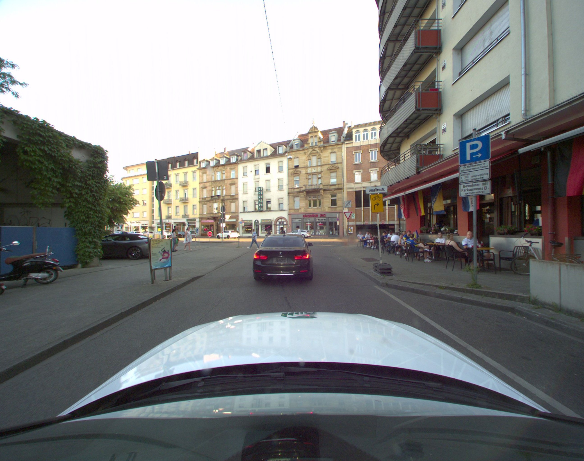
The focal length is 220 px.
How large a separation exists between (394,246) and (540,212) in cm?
624

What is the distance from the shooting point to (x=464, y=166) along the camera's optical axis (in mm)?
5416

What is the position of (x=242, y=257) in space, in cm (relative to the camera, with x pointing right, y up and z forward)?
(-312, -164, 1278)

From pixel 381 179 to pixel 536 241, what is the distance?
30.0 feet

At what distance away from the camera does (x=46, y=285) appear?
19.1 ft

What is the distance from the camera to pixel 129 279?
22.3 ft

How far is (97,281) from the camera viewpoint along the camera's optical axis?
6451 mm

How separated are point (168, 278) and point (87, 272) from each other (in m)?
3.70

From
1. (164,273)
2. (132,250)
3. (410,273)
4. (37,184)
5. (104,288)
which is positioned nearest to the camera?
(104,288)

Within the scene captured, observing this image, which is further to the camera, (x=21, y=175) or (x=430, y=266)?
(x=21, y=175)

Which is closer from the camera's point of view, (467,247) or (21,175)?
(467,247)

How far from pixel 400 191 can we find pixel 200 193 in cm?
4860

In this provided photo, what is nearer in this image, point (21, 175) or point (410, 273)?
point (410, 273)

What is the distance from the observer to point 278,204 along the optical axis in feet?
143

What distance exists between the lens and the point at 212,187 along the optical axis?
50.3 metres

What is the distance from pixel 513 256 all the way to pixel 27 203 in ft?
57.4

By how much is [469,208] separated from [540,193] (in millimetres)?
2412

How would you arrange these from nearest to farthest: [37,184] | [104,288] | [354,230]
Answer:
1. [104,288]
2. [37,184]
3. [354,230]

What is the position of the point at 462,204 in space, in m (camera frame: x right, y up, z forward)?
(6.77, 0.98, 8.88)

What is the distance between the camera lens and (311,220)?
41.0m

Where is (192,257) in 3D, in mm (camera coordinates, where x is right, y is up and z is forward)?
(-6135, -1649, 12900)

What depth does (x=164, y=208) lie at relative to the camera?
185 ft

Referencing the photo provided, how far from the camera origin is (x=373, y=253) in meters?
13.2
